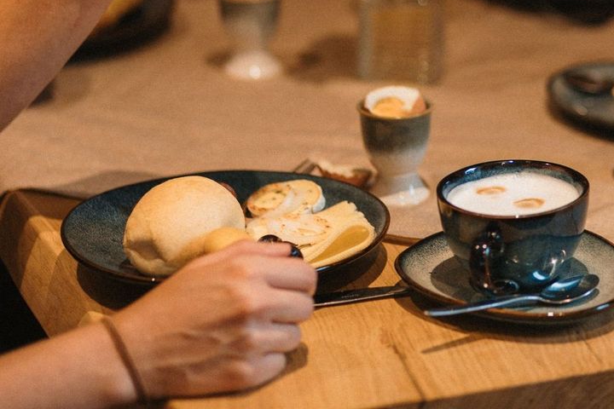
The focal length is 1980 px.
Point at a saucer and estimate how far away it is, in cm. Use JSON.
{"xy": [457, 289], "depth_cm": 126.9}
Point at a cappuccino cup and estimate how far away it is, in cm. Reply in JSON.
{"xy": [513, 221], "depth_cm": 122.4}
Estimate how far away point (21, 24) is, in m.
1.349
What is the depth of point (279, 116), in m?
1.634
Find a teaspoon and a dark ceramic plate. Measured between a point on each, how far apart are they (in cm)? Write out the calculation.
Teaspoon: pixel (545, 296), depth: about 124.7 cm
Dark ceramic plate: pixel (117, 203), depth: about 136.3 cm
Gap across the image: about 29.8 cm
Depth gap = 136.3 - 124.7 = 11.6 cm
Distance = sqrt(gap across the image^2 + depth gap^2) = sqrt(29.8^2 + 11.6^2) = 32.0 cm
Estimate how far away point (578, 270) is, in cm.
129.1
